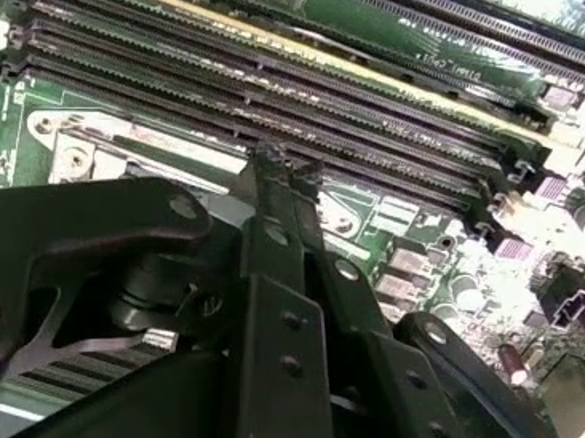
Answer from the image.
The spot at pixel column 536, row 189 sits 16.9 centimetres from the camera.
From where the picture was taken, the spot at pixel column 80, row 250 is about 8.9 centimetres away.
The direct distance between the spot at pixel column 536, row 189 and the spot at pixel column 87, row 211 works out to 11.9 centimetres.
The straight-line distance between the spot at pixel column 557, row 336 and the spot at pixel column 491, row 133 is 8.2 centimetres.
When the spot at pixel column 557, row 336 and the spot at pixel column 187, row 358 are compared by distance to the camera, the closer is the spot at pixel column 187, row 358.
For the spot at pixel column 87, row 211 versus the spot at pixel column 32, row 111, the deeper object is the spot at pixel column 32, row 111.
